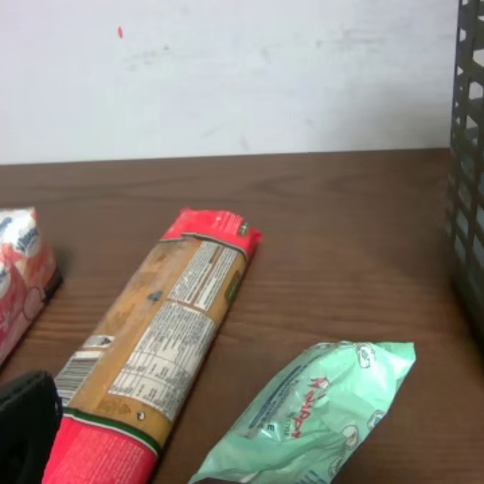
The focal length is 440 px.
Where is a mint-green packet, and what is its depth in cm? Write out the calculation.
Location: (316, 410)
Edge pixels: (268, 385), (350, 453)
Span in the image = √((350 - 268)² + (453 - 385)²) = 107 px
True span ≈ 5.5 cm
Depth = focal length × true span / span in the image = 440 × 5.5 / 107 = 22.6 cm
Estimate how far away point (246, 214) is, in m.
0.484
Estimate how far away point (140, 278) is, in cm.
35.4
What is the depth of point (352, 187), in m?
0.521
